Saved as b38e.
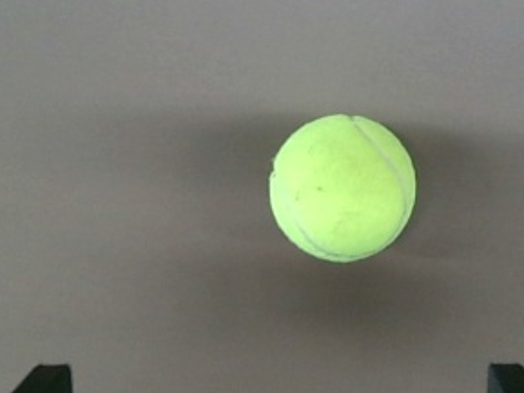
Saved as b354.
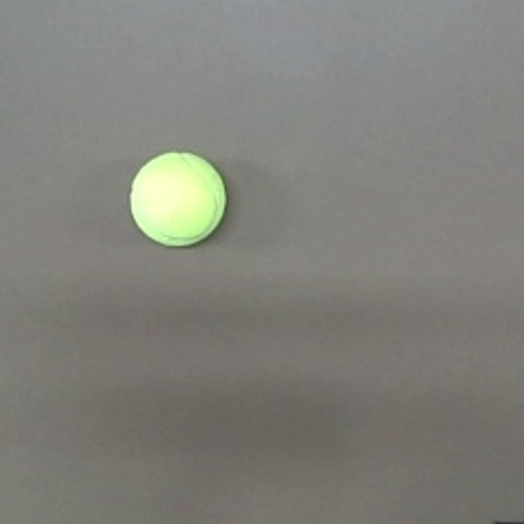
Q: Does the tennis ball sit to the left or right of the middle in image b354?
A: left
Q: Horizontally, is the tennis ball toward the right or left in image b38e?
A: right
